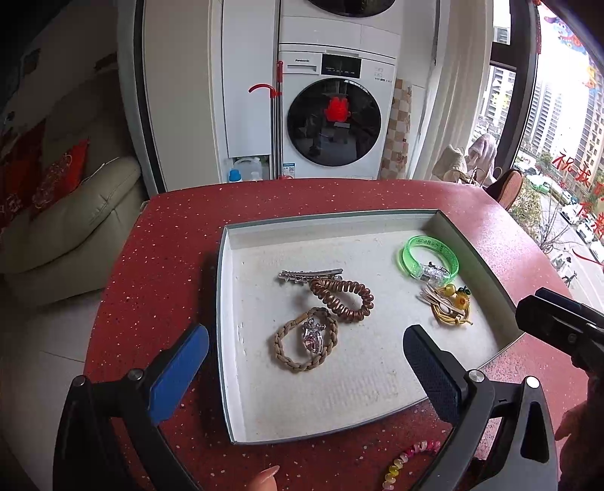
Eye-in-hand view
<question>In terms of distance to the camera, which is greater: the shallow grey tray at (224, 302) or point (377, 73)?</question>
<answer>point (377, 73)</answer>
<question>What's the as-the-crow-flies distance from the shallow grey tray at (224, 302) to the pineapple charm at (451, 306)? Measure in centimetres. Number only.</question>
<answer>22.9</answer>
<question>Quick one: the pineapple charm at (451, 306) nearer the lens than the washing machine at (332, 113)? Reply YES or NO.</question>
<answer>YES</answer>
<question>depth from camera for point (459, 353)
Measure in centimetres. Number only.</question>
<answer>17.7</answer>
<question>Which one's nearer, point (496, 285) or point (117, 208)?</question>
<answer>point (496, 285)</answer>
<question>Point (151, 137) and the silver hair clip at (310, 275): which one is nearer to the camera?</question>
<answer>silver hair clip at (310, 275)</answer>
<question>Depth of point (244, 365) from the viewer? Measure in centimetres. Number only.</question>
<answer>17.3</answer>
